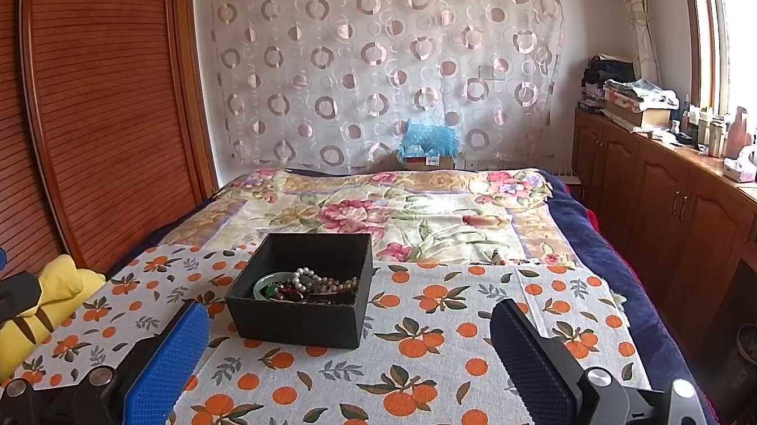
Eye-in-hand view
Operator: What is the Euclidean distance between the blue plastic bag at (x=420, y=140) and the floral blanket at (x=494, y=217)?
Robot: about 107 centimeters
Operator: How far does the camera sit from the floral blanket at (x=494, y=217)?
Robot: about 111 centimeters
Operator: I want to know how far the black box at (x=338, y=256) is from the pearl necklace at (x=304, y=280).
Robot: about 5 centimeters
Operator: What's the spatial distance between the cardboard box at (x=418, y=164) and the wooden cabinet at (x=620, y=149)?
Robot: about 114 centimeters
